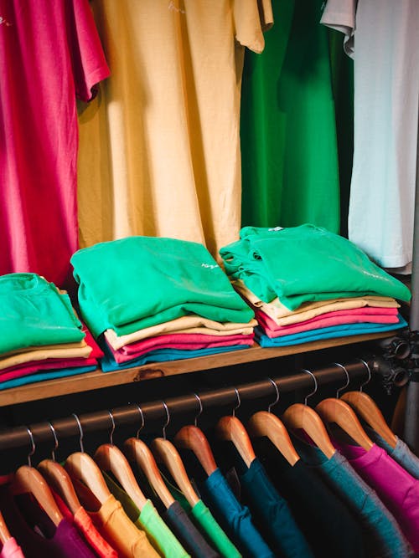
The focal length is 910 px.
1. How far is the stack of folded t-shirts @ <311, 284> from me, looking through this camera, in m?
roughly 1.61 m
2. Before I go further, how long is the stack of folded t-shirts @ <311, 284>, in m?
roughly 0.35 m
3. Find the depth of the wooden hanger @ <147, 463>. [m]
roughly 1.49 m
